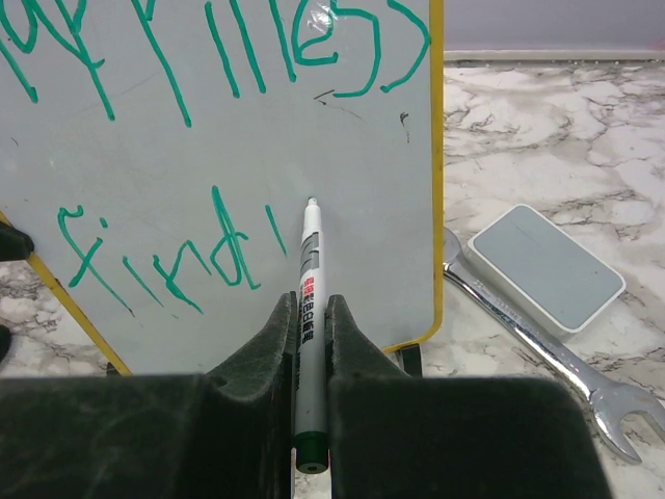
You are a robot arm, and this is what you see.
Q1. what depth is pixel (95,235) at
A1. 7.6 inches

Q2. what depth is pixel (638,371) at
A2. 11.4 inches

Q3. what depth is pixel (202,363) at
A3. 10.3 inches

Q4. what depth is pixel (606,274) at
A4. 12.0 inches

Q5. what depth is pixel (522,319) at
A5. 12.2 inches

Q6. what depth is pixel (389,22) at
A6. 6.1 inches

